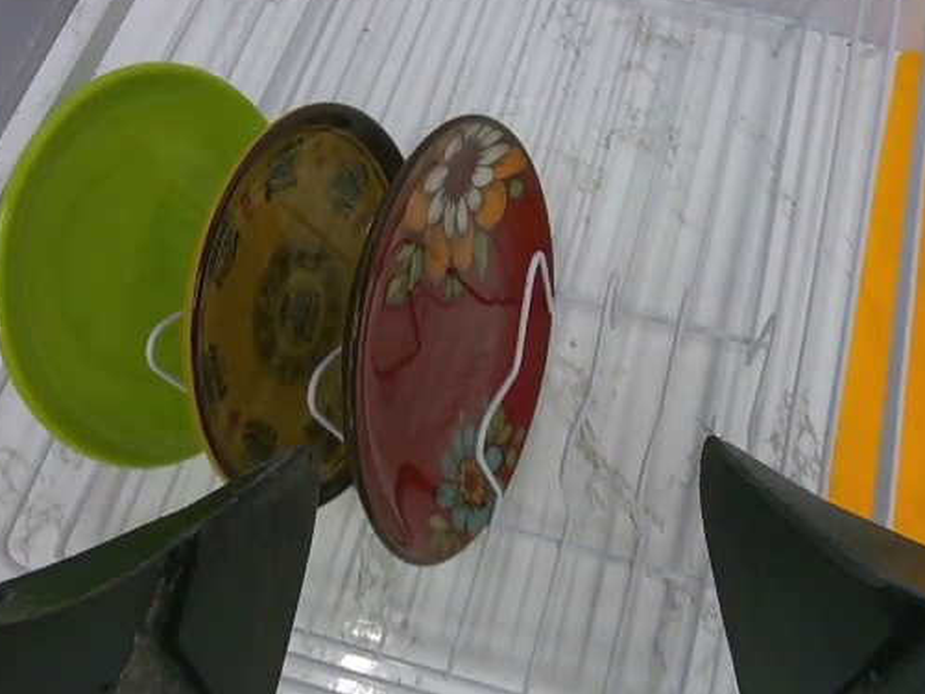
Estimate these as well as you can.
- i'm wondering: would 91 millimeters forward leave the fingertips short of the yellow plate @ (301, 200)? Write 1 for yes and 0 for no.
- 1
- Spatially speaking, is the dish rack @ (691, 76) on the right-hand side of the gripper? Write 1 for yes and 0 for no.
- 1
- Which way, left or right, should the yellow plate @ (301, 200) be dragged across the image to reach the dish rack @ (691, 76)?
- right
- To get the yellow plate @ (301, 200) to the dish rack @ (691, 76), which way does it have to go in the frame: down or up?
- up
